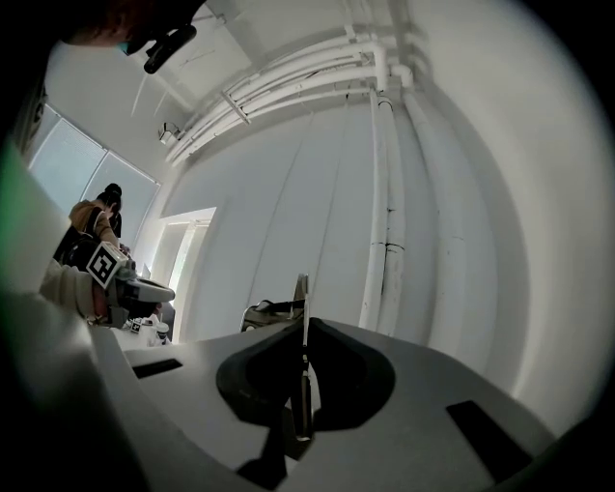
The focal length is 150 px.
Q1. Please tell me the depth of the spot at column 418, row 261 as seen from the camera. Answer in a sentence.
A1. From the viewpoint of this photo, the spot at column 418, row 261 is 392 millimeters away.

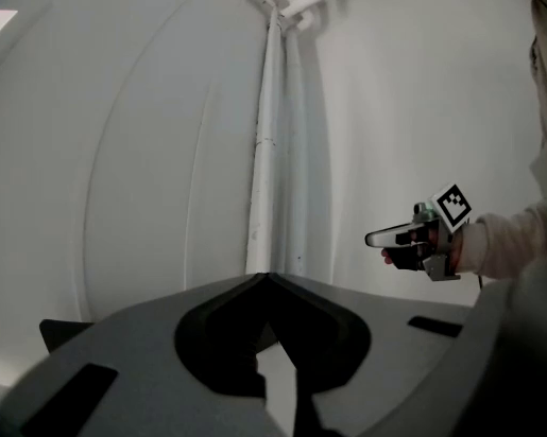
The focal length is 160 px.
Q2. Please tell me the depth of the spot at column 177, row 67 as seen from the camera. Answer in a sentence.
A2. From the viewpoint of this photo, the spot at column 177, row 67 is 356 millimeters away.

